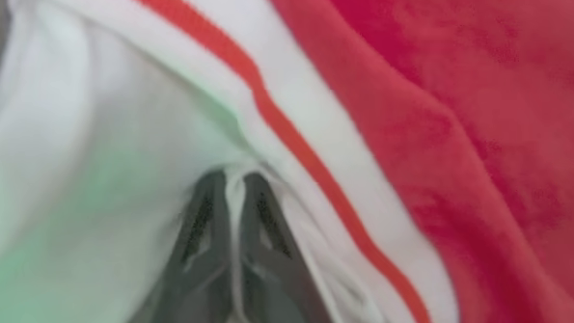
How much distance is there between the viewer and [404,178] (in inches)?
4.44

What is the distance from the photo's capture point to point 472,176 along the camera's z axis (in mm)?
115

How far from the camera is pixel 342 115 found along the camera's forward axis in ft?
0.345

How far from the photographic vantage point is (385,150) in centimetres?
11.0

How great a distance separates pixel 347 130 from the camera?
0.350ft
